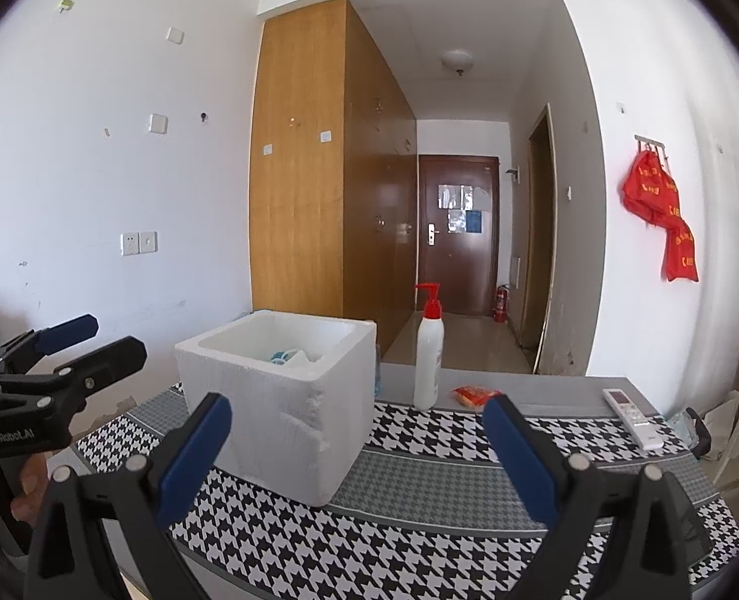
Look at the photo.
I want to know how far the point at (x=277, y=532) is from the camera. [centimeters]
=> about 23.1 cm
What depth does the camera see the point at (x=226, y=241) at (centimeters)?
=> about 150.5 cm
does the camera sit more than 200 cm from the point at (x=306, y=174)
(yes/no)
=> no
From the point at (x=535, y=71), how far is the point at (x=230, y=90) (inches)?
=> about 87.6 in
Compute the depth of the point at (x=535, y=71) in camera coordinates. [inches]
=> about 66.9 in
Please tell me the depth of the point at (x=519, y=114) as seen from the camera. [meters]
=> about 2.582 m
